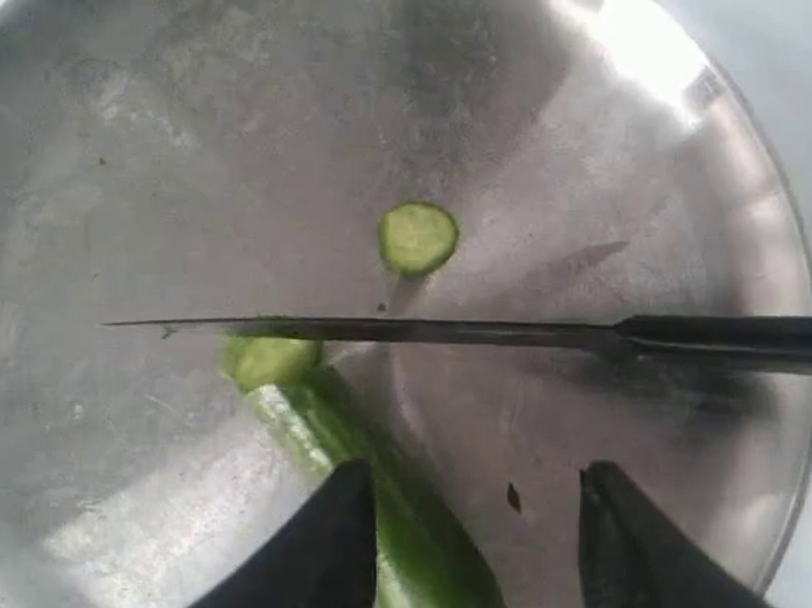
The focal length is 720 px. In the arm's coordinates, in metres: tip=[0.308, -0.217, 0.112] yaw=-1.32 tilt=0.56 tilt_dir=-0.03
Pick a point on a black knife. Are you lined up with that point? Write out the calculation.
Black knife: pixel (400, 331)
Spot straight below the gripper: (429, 492)
Gap right in the image: about -0.007 m
Gap up in the image: about 0.044 m
Image right, in the arm's axes = (cos(yaw), sin(yaw)) = (cos(-1.32), sin(-1.32)) = (0.248, -0.969)
Image up, in the arm's axes = (-sin(yaw), cos(yaw)) = (0.969, 0.248)
Move = gap right * image right + gap up * image up = -0.007 * (0.248, -0.969) + 0.044 * (0.969, 0.248) = (0.041, 0.018) m
Goal = tip + move = (0.308, -0.217) + (0.041, 0.018) = (0.349, -0.199) m
Length of the move = sqrt(0.041^2 + 0.018^2) = 0.045 m
Lined up (within 0.02 m)? 0.045 >= 0.02, so no
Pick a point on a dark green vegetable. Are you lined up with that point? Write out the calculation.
Dark green vegetable: pixel (421, 554)
Spot straight below the gripper: (429, 492)
Gap right in the image: about -0.003 m
Gap up in the image: about -0.014 m
Image right, in the arm's axes = (cos(yaw), sin(yaw)) = (cos(-1.32), sin(-1.32)) = (0.248, -0.969)
Image up, in the arm's axes = (-sin(yaw), cos(yaw)) = (0.969, 0.248)
Move = gap right * image right + gap up * image up = -0.003 * (0.248, -0.969) + (-0.014) * (0.969, 0.248) = (-0.014, -0.001) m
Goal = tip + move = (0.308, -0.217) + (-0.014, -0.001) = (0.294, -0.218) m
Length of the move = sqrt((-0.014)^2 + (-0.001)^2) = 0.014 m
Lined up (within 0.02 m)? 0.014 < 0.02, so yes
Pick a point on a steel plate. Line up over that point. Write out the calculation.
Steel plate: pixel (694, 163)
Spot straight below the gripper: (429, 492)
Gap right in the image: about 0.084 m
Gap up in the image: about 0.100 m
Image right, in the arm's axes = (cos(yaw), sin(yaw)) = (cos(-1.32), sin(-1.32)) = (0.248, -0.969)
Image up, in the arm's axes = (-sin(yaw), cos(yaw)) = (0.969, 0.248)
Move = gap right * image right + gap up * image up = 0.084 * (0.248, -0.969) + 0.100 * (0.969, 0.248) = (0.118, -0.057) m
Goal = tip + move = (0.308, -0.217) + (0.118, -0.057) = (0.426, -0.274) m
Length of the move = sqrt(0.118^2 + (-0.057)^2) = 0.131 m
Already lined up (within 0.02 m)? 0.131 >= 0.02, so no
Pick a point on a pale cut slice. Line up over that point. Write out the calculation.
Pale cut slice: pixel (418, 235)
Spot straight below the gripper: (429, 492)
Gap right in the image: about -0.003 m
Gap up in the image: about 0.072 m
Image right, in the arm's axes = (cos(yaw), sin(yaw)) = (cos(-1.32), sin(-1.32)) = (0.248, -0.969)
Image up, in the arm's axes = (-sin(yaw), cos(yaw)) = (0.969, 0.248)
Move = gap right * image right + gap up * image up = -0.003 * (0.248, -0.969) + 0.072 * (0.969, 0.248) = (0.069, 0.021) m
Goal = tip + move = (0.308, -0.217) + (0.069, 0.021) = (0.377, -0.196) m
Length of the move = sqrt(0.069^2 + 0.021^2) = 0.072 m
Already lined up (within 0.02 m)? 0.072 >= 0.02, so no
